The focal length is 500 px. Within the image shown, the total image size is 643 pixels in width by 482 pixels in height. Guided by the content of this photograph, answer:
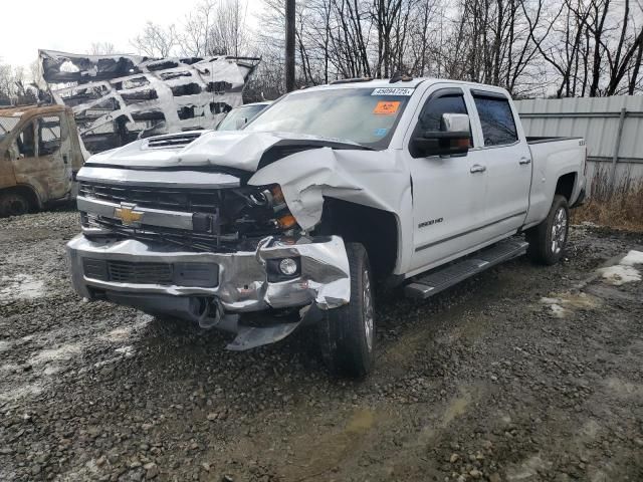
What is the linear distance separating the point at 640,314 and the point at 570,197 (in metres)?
2.28

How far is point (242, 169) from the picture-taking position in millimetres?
2605

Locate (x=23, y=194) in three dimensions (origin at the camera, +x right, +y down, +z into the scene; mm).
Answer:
(-5417, -849, 9156)

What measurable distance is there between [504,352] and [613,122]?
7696 millimetres

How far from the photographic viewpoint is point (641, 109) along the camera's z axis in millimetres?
8938

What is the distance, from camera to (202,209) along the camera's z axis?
9.05 feet

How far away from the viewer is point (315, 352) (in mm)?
3541

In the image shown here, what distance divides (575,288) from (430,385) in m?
2.78

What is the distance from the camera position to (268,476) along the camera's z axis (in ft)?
7.75

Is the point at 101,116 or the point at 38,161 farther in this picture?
the point at 101,116

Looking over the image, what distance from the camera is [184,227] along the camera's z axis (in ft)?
9.02

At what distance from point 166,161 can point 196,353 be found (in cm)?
143

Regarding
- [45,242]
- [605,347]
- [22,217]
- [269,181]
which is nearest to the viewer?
[269,181]

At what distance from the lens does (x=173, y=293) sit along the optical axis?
2803mm

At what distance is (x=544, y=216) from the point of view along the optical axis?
5.67 m

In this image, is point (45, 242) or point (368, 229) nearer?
point (368, 229)

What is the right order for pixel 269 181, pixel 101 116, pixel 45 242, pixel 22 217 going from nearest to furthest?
pixel 269 181, pixel 45 242, pixel 22 217, pixel 101 116

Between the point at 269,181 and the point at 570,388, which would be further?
the point at 570,388

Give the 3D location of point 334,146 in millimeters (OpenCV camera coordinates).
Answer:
(76, -574, 3047)

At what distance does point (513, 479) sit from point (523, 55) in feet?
68.8

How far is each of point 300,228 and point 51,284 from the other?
11.7ft

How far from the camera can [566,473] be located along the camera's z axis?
2363 mm

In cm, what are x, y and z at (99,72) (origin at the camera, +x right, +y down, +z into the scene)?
(-553, -420, 1257)
